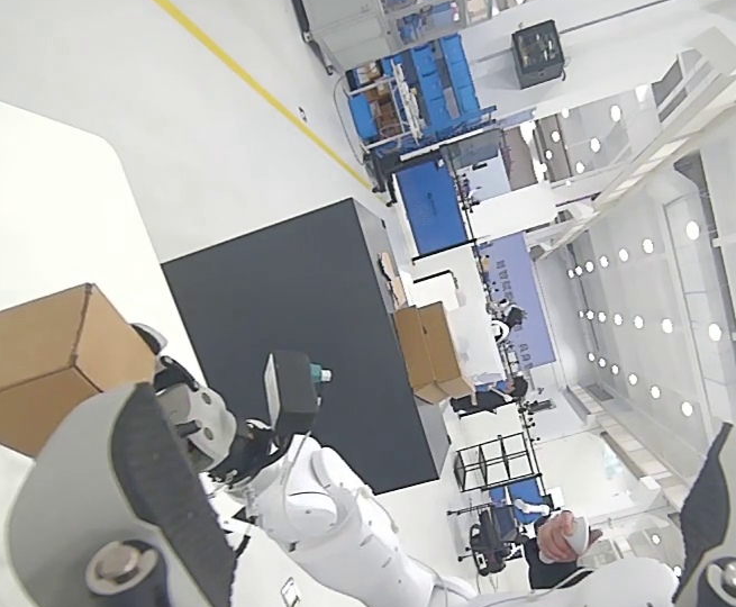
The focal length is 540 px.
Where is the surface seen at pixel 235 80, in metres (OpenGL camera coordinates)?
(-0.793, 1.341, -3.668)

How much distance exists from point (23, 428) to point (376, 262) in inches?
43.04

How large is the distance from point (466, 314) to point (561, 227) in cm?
652.8

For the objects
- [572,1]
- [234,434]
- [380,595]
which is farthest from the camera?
[572,1]

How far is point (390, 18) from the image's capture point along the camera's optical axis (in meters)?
5.982

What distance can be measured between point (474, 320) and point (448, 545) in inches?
174.98

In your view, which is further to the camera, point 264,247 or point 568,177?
point 568,177

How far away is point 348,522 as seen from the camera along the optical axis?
568 mm

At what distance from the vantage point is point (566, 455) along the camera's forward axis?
6479 mm

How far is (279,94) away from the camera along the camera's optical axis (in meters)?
4.458

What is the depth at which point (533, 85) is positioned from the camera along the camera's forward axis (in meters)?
5.478

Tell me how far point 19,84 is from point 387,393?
145.9 cm

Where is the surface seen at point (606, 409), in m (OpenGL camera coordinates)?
(3.322, -1.439, -7.056)

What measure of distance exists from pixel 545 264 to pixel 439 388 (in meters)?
6.478

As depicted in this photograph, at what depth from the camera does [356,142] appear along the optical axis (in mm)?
6770

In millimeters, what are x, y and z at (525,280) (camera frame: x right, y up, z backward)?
(2067, 318, -7054)

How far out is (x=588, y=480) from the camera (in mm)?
6282

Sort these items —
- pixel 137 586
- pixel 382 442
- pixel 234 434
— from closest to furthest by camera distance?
pixel 137 586
pixel 234 434
pixel 382 442

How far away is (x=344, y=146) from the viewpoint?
617.7cm

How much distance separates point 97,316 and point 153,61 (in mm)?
2674

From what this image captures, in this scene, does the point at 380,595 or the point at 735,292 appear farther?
the point at 735,292

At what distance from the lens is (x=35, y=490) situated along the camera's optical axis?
83 millimetres

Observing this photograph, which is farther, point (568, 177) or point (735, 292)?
point (568, 177)
